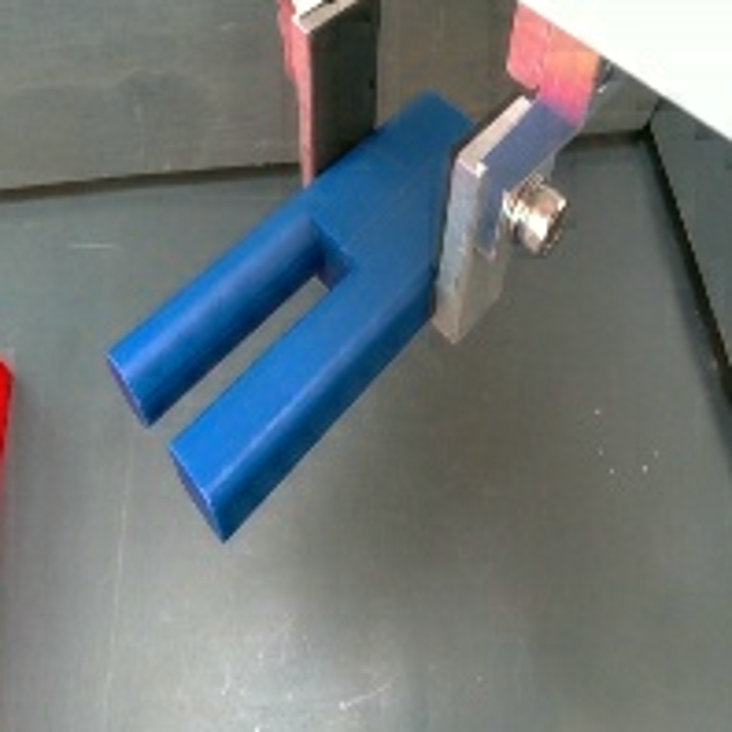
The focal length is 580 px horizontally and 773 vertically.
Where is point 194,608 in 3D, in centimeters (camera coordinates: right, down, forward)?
(-6.4, 6.7, 21.5)

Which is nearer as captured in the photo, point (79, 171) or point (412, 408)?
point (412, 408)

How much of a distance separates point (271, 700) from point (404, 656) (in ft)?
0.157

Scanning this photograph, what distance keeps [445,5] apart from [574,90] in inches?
7.26

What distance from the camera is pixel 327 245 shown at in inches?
5.87

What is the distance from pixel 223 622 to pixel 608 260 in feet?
0.672

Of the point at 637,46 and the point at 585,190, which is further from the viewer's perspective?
the point at 585,190

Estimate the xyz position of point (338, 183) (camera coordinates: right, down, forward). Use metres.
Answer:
(-0.007, -0.037, 0.155)

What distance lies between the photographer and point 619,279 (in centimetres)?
26.5

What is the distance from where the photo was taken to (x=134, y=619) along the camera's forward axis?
21.4 cm

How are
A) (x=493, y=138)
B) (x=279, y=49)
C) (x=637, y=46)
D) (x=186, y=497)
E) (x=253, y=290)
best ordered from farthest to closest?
(x=279, y=49) > (x=186, y=497) > (x=253, y=290) > (x=493, y=138) > (x=637, y=46)

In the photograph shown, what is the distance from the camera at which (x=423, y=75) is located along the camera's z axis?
0.915 ft

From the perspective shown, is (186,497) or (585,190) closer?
(186,497)

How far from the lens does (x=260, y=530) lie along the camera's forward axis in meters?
0.225

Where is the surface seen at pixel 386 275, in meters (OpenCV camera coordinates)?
(0.005, -0.016, 0.139)

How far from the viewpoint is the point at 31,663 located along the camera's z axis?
0.209 m

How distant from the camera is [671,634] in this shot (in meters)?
0.206

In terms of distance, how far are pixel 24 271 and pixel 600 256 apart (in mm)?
277

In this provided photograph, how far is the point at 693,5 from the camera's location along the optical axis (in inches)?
2.43

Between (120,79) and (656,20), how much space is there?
27.3 cm

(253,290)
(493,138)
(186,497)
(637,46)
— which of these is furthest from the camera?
(186,497)

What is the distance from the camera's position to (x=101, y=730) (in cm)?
20.0

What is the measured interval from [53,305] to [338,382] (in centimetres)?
20.2
